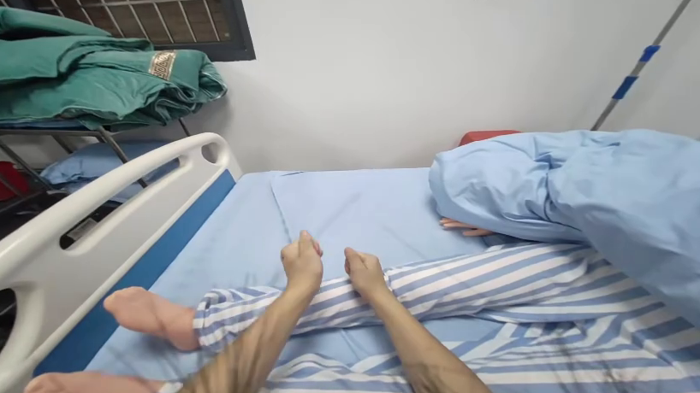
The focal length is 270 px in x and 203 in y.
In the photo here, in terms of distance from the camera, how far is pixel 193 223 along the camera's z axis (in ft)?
2.339

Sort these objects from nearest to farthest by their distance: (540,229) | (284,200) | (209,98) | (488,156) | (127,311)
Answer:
(127,311) < (540,229) < (488,156) < (284,200) < (209,98)

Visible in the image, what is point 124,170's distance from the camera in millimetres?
505

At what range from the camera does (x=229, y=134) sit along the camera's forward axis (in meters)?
1.427

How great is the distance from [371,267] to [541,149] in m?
0.491

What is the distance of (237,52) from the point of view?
1.080m

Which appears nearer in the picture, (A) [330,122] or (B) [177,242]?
(B) [177,242]

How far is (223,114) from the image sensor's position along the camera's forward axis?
138.5 cm

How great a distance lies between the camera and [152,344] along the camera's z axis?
1.489 ft

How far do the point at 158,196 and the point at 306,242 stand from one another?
40.5cm

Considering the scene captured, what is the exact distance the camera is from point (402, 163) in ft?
4.281

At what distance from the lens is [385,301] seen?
392mm

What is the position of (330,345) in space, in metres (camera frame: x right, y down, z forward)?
(-0.033, 0.329, 0.455)

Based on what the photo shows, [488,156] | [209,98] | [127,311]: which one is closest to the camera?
[127,311]

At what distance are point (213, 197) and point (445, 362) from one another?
0.765 metres

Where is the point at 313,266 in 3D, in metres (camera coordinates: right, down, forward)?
(-0.050, 0.126, 0.368)

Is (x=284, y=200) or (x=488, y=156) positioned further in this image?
(x=284, y=200)

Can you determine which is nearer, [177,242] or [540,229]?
[540,229]

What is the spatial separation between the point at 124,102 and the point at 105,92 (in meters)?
0.069

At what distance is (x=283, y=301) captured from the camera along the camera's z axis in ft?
1.058

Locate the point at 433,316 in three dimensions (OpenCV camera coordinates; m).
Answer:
(0.148, 0.280, 0.487)

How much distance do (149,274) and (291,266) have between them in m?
0.392

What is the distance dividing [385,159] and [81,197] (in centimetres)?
108.1
